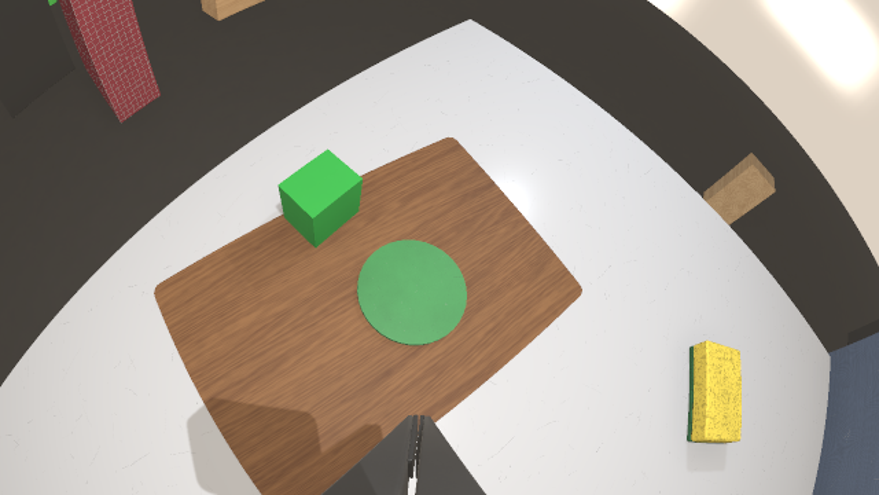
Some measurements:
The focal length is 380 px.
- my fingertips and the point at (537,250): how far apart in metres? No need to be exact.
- about 0.25 meters
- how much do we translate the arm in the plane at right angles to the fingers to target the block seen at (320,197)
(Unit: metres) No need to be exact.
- 0.08 meters to the left; 0.10 meters up
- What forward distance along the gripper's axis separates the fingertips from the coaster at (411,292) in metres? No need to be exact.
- about 0.16 meters
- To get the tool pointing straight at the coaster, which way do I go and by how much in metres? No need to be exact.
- 0.02 meters to the left; 0.02 meters up
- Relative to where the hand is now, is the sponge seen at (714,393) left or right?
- right
